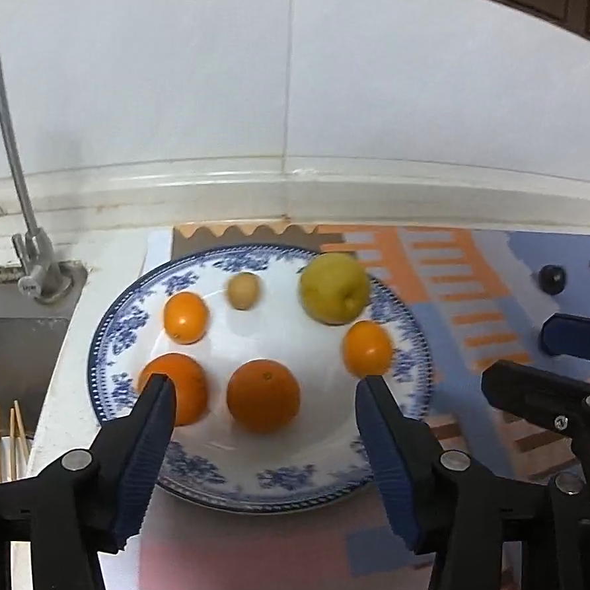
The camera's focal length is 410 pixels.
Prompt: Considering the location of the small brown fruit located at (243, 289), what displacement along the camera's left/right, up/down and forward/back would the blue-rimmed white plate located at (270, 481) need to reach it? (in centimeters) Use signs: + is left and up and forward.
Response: (1.8, 9.4, 10.0)

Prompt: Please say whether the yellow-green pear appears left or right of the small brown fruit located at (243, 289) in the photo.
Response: right

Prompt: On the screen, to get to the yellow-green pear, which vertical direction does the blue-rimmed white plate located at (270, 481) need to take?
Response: up

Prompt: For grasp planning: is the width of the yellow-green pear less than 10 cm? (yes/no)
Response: Yes.

